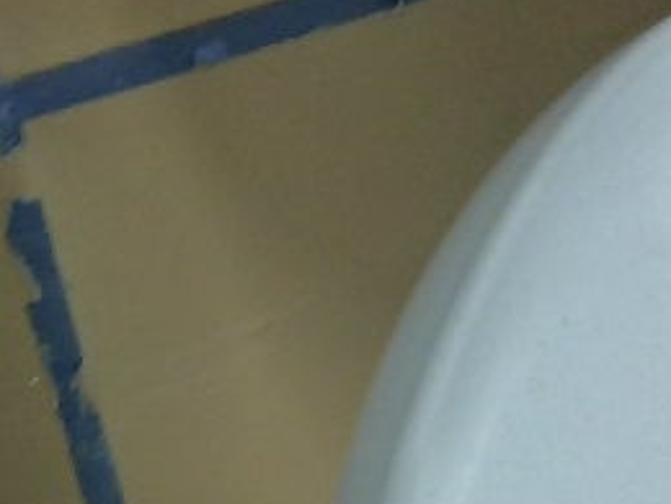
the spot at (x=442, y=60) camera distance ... 31.7 cm
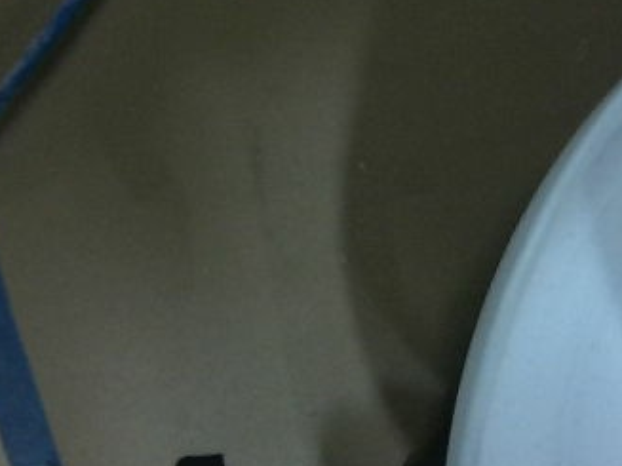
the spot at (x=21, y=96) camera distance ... 18.5 cm
